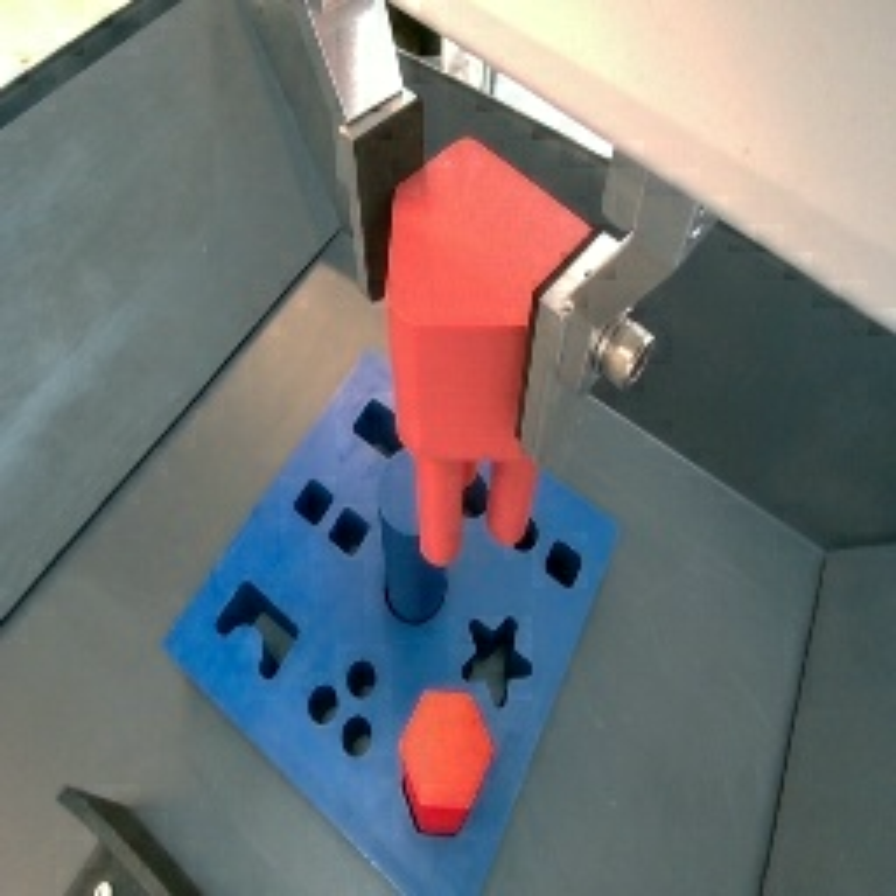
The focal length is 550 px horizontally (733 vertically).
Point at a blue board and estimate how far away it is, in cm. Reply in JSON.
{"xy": [295, 635], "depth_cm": 38.7}
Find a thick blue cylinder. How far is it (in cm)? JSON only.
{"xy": [414, 589], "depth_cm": 33.1}
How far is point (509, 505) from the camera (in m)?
0.185
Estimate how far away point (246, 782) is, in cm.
36.9
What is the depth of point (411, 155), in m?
0.140
